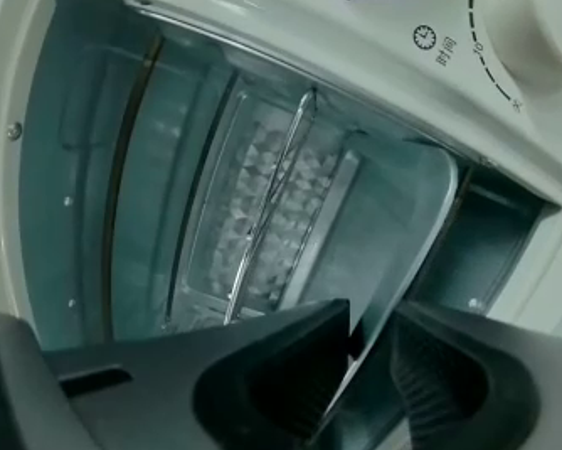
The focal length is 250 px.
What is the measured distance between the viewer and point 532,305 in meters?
0.07

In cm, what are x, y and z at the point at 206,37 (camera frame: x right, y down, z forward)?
(-3.7, -7.6, 9.4)

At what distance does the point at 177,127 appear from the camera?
0.26 metres

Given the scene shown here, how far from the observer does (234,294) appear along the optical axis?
38.1 cm

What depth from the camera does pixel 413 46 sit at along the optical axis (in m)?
0.04

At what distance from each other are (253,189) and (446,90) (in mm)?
287

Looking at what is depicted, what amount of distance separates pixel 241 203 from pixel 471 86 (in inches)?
11.95

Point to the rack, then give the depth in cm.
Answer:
[273, 189], 32.1 cm

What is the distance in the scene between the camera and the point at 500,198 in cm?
9.8

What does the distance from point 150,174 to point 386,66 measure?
0.945 feet

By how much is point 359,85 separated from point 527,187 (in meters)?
0.08

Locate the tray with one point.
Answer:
(408, 218)

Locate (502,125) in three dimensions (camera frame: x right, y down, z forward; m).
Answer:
(0.059, -0.026, 0.048)

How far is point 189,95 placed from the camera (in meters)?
0.24

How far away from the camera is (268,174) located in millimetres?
314

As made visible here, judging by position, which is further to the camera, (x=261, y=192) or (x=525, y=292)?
(x=261, y=192)

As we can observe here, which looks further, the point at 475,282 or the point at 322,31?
the point at 475,282

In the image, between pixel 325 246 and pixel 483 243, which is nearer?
pixel 483 243

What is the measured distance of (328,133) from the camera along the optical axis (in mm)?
285
